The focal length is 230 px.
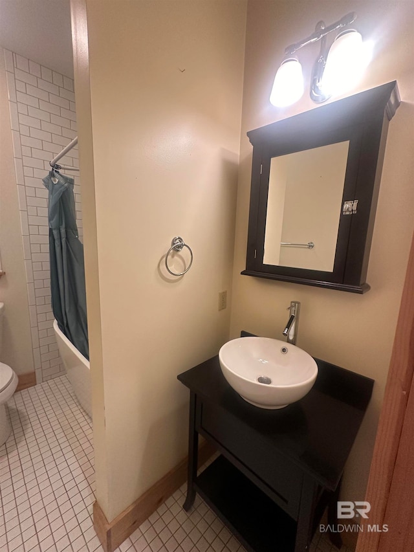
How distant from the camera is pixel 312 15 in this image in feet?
3.21

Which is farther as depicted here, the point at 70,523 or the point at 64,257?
the point at 64,257

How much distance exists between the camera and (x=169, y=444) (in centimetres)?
123

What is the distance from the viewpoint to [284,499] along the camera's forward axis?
769 millimetres

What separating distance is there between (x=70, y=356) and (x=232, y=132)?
72.7 inches

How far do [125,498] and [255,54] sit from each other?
232 cm

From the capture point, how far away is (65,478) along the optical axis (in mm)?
1327

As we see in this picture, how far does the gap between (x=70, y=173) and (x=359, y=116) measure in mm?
2259

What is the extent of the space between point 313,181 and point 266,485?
1226 millimetres

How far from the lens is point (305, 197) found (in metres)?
1.05

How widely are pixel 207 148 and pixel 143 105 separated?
1.18ft

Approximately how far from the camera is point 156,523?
1.14 metres

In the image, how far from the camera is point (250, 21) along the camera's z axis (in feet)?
3.92

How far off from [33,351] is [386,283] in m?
2.64

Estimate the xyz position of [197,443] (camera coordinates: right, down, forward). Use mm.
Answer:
(-46, 828, 1113)

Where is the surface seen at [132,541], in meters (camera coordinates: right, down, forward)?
(-0.35, 1.26, 1.07)

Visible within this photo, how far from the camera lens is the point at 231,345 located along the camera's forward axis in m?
1.08

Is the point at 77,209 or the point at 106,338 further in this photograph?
the point at 77,209

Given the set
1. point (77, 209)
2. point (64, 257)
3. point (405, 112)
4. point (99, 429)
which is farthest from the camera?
point (77, 209)

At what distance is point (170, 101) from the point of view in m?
0.94

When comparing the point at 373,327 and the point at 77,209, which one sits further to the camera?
the point at 77,209

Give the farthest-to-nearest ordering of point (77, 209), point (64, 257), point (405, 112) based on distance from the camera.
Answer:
point (77, 209) > point (64, 257) > point (405, 112)

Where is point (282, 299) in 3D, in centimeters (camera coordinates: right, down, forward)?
(40, 12, 120)
